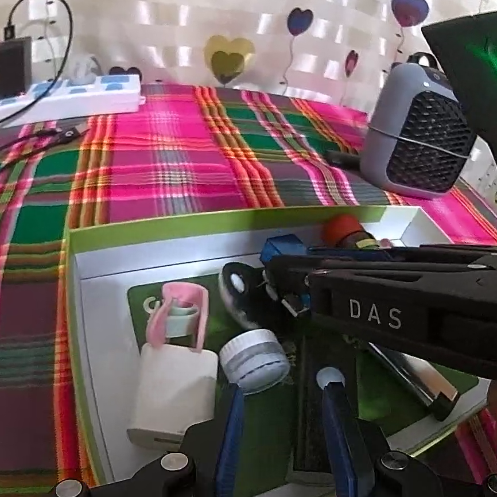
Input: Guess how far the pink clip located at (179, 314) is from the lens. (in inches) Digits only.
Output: 5.4
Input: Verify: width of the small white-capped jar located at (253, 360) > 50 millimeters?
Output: no
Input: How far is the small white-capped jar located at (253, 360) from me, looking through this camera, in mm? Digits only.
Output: 144
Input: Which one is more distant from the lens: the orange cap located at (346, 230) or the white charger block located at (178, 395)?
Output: orange cap
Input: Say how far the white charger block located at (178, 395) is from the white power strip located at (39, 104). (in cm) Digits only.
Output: 34.1
